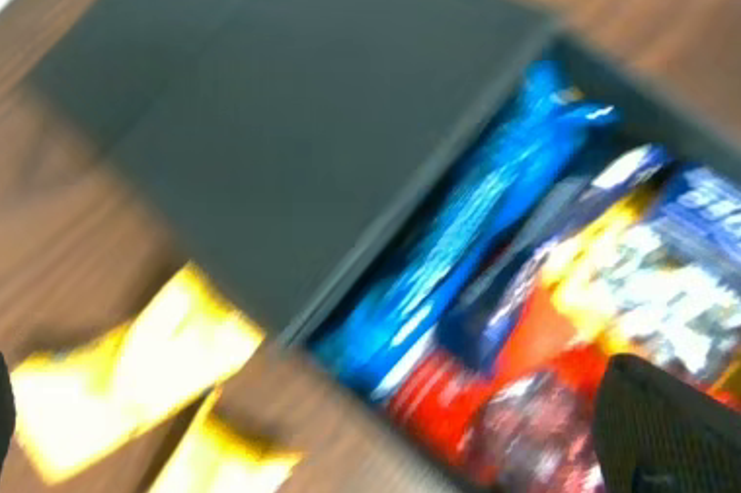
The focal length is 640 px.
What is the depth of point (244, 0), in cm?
39.9
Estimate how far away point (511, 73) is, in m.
0.292
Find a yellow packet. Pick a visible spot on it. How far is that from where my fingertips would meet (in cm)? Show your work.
Where the fingertips would meet: at (290, 386), depth ≈ 9.5 cm
Yellow packet: at (100, 392), depth ≈ 33.1 cm
Forward = object depth − fingertip depth = 33.1 − 9.5 = 23.6 cm
Right of the fingertips ≈ -10.2 cm
Down from the fingertips ≈ 8.7 cm
Distance = √(forward² + right² + down²) = √(23.6² + (-10.2)² + 8.7²) = 27.1 cm
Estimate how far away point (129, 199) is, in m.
0.380
